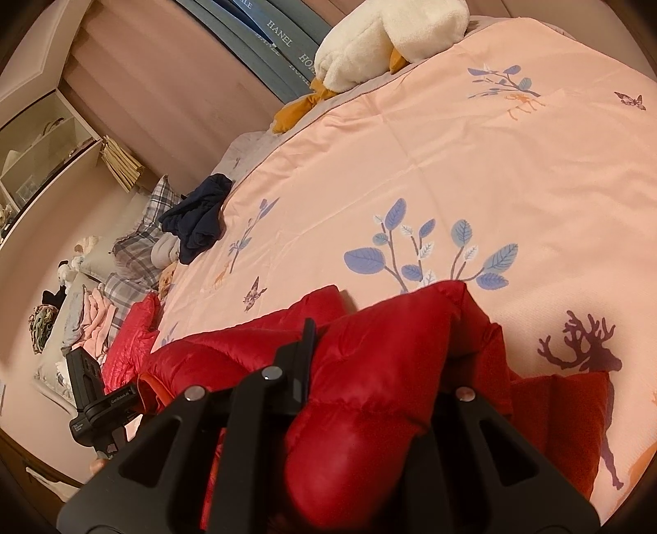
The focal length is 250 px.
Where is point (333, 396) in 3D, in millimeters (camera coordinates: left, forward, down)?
(-1, 63, 37)

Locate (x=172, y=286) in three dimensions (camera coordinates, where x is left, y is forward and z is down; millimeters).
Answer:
(581, 808, 92)

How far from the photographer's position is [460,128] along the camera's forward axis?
261 millimetres

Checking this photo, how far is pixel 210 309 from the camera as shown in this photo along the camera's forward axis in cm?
44.6

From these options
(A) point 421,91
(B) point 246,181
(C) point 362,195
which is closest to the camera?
(C) point 362,195

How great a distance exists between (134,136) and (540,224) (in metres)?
2.01

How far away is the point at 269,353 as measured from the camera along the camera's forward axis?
123 mm

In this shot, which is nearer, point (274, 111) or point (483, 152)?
point (483, 152)

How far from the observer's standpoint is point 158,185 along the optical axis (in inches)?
47.37

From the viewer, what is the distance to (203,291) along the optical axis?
54.2 cm

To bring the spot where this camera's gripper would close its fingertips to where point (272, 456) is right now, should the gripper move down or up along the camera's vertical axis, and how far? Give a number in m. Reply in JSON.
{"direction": "down", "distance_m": 0.017}

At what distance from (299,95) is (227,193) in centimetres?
74.1

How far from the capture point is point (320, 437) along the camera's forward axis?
0.173ft

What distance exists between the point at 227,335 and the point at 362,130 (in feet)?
1.53

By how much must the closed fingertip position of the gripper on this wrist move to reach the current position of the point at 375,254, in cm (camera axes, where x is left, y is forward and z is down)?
(-4.4, 11.4, -4.3)

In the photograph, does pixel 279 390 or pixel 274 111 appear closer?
pixel 279 390

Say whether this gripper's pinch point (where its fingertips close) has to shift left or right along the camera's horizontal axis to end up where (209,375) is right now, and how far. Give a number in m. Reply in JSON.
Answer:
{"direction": "left", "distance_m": 0.076}

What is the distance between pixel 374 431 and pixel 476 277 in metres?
0.14

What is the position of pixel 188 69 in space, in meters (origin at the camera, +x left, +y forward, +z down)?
(0.783, 0.931, -1.069)

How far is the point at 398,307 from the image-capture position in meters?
0.08

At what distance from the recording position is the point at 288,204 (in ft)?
1.61

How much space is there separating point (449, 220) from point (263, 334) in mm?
175

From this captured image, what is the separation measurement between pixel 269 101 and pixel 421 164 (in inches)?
47.08

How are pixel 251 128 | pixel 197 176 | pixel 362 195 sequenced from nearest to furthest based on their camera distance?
pixel 362 195 → pixel 251 128 → pixel 197 176

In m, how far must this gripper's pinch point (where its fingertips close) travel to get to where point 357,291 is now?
0.10

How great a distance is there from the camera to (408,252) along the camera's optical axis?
21.5cm

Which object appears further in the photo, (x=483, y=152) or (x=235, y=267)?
(x=235, y=267)
